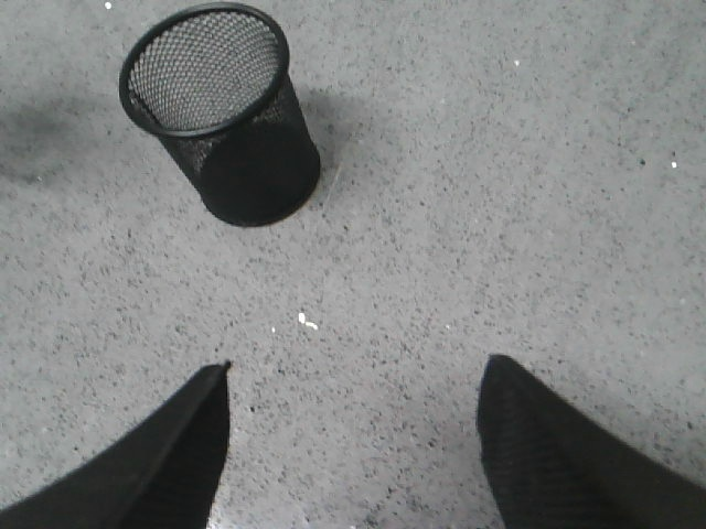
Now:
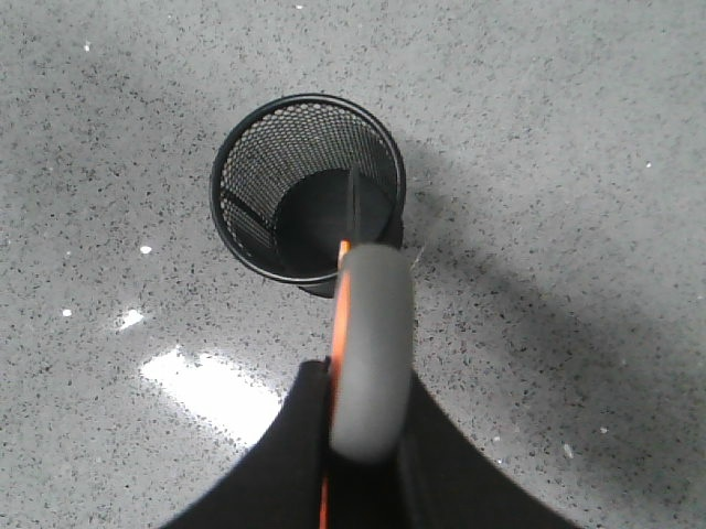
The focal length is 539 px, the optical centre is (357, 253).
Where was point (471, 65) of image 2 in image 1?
[354, 28]
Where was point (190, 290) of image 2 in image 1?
[128, 250]
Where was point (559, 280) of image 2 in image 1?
[465, 164]
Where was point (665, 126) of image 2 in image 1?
[523, 34]
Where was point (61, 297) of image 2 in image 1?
[2, 284]
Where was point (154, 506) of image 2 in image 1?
hidden
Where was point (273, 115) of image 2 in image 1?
[171, 36]
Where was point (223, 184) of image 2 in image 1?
[132, 87]
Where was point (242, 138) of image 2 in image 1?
[145, 56]
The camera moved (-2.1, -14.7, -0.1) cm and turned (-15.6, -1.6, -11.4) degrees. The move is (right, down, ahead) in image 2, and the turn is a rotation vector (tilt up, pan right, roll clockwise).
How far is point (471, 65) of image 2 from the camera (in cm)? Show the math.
Match in image 1: (354, 28)
Lens distortion: small
Without the rotation = (354, 28) rotated by (15.6, 1.6, 11.4) degrees = (439, -165)
Shift in y = -165 - 65 = -230 px
Pixels from centre = -165 - 253 = -418 px
Depth = (focal length * move down - pixels from centre * move ahead) / shift = (539 * (-14.7) - (-418) * (-0.1)) / (-230) = (-7923.3 - 41.8) / (-230) = -7965.1 / (-230) = 34.6 cm
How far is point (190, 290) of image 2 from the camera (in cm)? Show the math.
Match in image 1: (128, 250)
Lens distortion: small
Without the rotation = (128, 250) rotated by (15.6, 1.6, 11.4) degrees = (155, 55)
Shift in y = 55 - 290 = -235 px
Pixels from centre = 55 - 253 = -198 px
Depth = (focal length * move down - pixels from centre * move ahead) / shift = (539 * (-14.7) - (-198) * (-0.1)) / (-235) = (-7923.3 - 19.8) / (-235) = -7943.1 / (-235) = 33.8 cm
